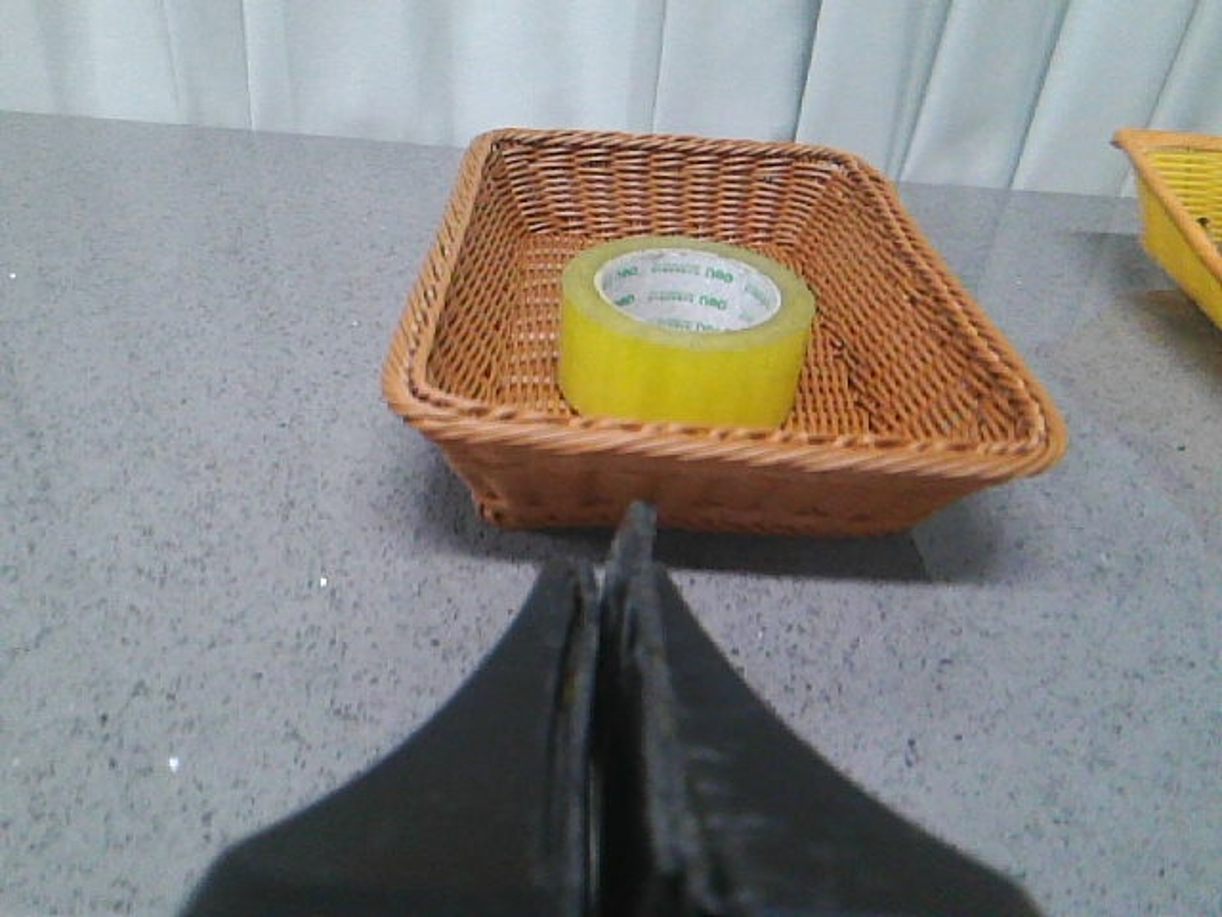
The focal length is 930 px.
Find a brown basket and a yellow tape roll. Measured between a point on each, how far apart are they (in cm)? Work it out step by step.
Brown basket: at (919, 411), depth ≈ 40.2 cm
Yellow tape roll: at (646, 354), depth ≈ 36.7 cm
Gap in the image plane ≈ 12.0 cm
Depth gap = 40.2 - 36.7 = 3.5 cm
Total distance = sqrt(gap in the image plane^2 + depth gap^2) = sqrt(12.0^2 + 3.5^2) = 12.5 cm
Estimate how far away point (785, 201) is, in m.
0.59
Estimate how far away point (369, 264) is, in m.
0.55
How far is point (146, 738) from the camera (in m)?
0.27
